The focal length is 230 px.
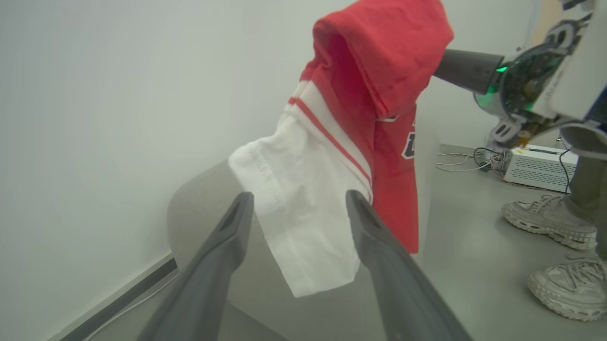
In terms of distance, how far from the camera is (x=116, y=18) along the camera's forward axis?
47.4cm

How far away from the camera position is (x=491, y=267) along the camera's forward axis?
73.0 cm

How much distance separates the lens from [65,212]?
0.486 m

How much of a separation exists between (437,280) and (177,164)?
0.871m

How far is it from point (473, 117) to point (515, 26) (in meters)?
0.483

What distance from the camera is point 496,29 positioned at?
114.6 cm

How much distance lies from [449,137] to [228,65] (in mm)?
1398

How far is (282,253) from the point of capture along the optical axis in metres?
0.149

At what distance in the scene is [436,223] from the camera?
0.936m

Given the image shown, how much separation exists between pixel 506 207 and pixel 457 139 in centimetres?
66.7

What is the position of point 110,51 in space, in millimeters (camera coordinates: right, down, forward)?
(-429, -281, 483)

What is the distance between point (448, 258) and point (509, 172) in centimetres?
74.8

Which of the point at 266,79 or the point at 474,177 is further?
the point at 474,177

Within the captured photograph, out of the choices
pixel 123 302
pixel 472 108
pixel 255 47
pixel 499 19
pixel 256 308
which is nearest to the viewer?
pixel 256 308

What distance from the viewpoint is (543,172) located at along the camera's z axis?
108.2 cm

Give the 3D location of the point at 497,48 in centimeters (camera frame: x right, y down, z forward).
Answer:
(99.6, -68.5, 116.7)

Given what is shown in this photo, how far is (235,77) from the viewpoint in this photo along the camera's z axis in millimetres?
808

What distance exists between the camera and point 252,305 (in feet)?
1.542

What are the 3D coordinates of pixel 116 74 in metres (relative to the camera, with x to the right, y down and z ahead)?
(-0.431, -0.238, 0.505)

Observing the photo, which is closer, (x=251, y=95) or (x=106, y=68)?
(x=106, y=68)

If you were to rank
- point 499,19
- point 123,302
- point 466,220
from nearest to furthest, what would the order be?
point 123,302
point 466,220
point 499,19

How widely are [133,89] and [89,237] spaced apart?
0.377 m

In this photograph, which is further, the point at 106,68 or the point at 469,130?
the point at 469,130
